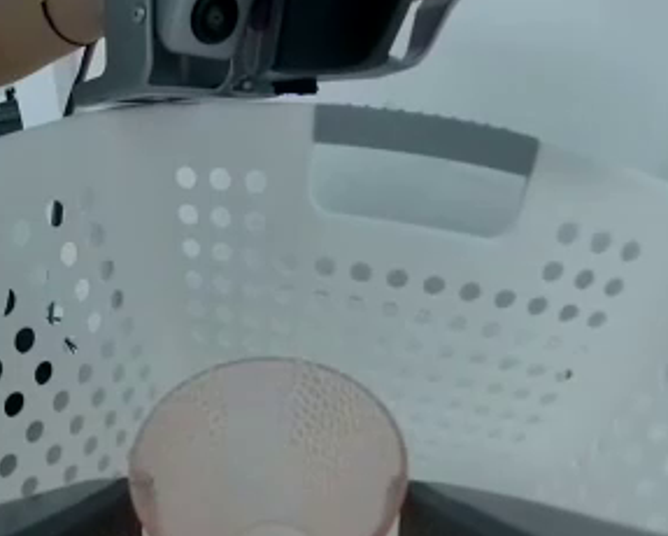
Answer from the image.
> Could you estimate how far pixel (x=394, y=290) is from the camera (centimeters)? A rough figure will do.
The depth is 15 centimeters.
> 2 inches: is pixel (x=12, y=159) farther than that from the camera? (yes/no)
Yes.
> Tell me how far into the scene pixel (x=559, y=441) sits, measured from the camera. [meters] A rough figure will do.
I'd say 0.18 meters.
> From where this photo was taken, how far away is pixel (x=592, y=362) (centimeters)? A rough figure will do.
The depth is 15 centimeters.
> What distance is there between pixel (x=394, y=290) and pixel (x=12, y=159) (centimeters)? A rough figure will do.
Looks like 15 centimeters.
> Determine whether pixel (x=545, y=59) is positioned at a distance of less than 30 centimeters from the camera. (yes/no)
No.
